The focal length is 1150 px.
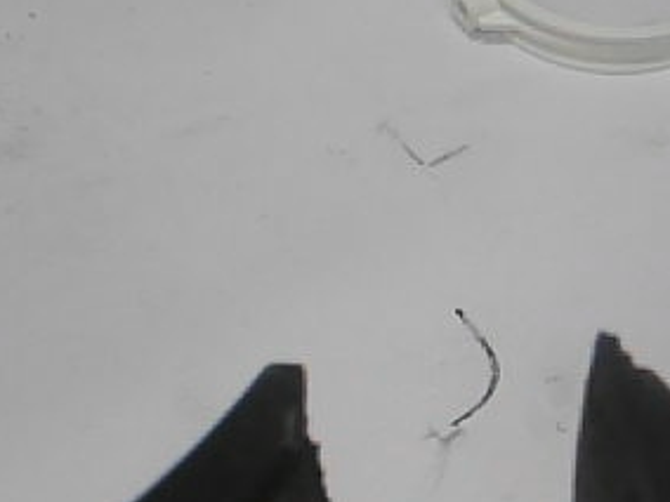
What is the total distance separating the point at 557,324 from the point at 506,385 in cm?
2.8

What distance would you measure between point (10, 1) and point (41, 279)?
136 mm

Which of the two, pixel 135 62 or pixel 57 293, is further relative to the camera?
pixel 135 62

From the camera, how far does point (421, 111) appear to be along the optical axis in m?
0.431

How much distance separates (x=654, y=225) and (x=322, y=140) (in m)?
0.125

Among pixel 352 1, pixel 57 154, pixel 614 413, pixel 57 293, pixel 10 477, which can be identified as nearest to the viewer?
pixel 614 413

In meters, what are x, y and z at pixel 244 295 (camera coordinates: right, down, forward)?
(-0.030, 0.015, 0.393)

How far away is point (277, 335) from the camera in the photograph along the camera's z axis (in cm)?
38.4

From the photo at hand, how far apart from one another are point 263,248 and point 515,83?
0.117 metres

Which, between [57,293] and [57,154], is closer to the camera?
[57,293]

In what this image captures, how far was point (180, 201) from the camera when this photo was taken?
41.7 cm

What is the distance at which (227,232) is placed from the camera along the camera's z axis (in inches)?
16.05

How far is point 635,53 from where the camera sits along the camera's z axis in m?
0.429

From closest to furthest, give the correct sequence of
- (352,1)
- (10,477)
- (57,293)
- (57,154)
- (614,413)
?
(614,413), (10,477), (57,293), (57,154), (352,1)

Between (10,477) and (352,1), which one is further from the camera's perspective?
(352,1)

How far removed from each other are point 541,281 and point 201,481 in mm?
301

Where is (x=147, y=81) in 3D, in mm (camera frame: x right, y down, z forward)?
(-71, -65, 450)

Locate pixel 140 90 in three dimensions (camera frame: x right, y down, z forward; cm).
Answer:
(-7.3, -6.1, 44.7)

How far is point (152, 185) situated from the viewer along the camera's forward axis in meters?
0.422

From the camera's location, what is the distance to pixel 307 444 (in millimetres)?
111

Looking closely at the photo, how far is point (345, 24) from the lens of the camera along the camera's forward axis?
0.458m

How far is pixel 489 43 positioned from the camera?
44.7 cm
